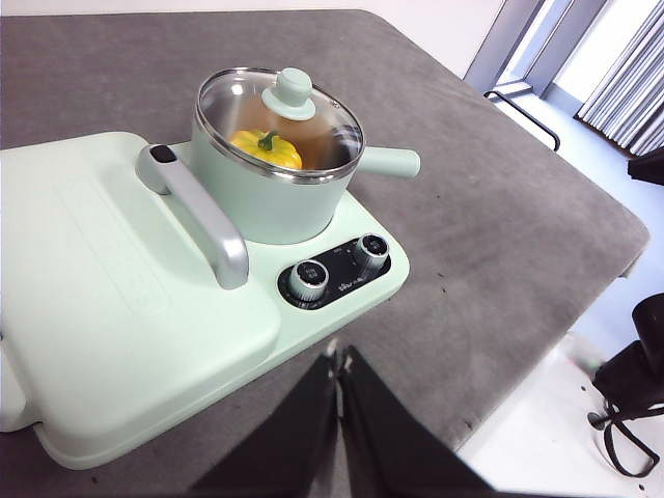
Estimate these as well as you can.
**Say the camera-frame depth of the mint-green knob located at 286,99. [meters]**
Approximately 0.407m.

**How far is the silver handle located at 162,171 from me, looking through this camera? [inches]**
Estimated at 14.4in.

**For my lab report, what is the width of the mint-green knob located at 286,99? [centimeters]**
About 4.2cm, judging by the image.

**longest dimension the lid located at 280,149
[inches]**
Somewhere around 6.1in.

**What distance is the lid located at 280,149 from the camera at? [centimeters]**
It's 45.2cm away.

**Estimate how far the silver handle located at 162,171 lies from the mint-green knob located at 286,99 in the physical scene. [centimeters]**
Looks like 12.2cm.

